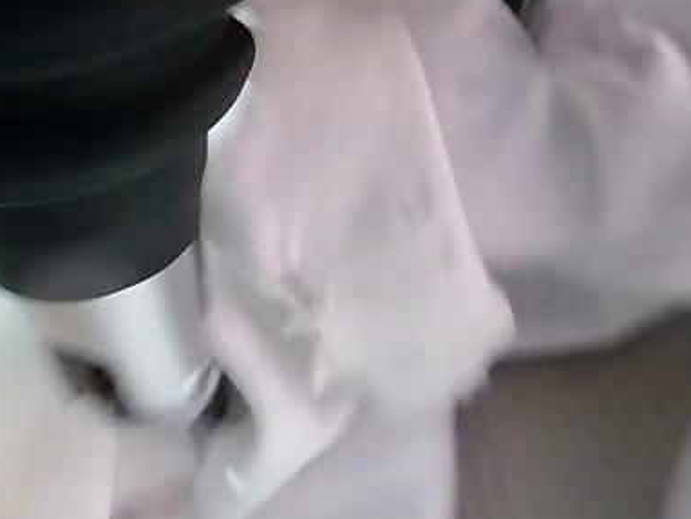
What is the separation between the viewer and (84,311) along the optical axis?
78 mm

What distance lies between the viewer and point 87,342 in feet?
0.278

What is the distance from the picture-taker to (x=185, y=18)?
0.168ft

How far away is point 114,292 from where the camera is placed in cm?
7.3

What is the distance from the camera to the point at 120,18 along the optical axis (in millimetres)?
47

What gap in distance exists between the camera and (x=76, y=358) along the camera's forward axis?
9.9 centimetres

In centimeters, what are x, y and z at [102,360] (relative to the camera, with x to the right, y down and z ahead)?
(-3.8, 1.6, 8.8)

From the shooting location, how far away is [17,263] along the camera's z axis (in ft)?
0.208

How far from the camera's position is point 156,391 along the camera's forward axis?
0.095m

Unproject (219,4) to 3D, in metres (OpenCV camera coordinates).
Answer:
(-0.012, -0.025, 0.054)

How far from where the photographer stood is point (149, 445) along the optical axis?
0.367ft
